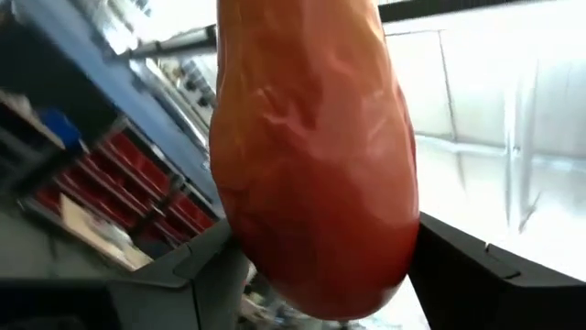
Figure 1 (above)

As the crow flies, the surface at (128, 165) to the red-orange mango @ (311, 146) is 4.79 meters.
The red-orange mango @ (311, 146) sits 0.07 meters from the camera.
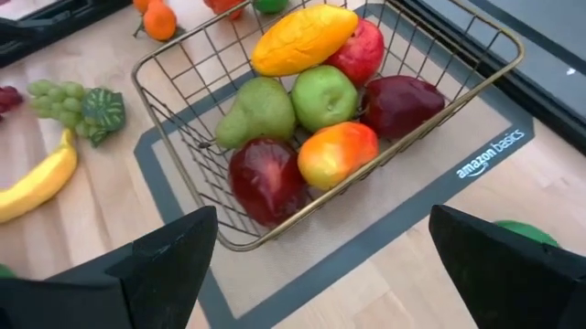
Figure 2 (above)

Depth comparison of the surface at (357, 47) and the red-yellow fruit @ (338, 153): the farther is the surface at (357, 47).
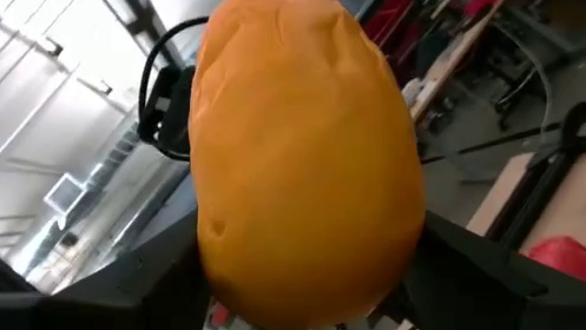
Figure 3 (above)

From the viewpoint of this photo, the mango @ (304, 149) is 0.07 meters away.
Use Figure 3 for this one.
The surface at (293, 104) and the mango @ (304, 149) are 0.01 meters apart.
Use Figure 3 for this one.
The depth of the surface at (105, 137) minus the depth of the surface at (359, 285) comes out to 3.90 meters.
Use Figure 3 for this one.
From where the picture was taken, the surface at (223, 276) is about 0.08 meters away.
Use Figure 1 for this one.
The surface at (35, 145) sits 3.45 meters from the camera.
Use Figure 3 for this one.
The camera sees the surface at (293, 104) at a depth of 0.07 meters.
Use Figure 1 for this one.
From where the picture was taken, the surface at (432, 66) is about 2.05 meters away.
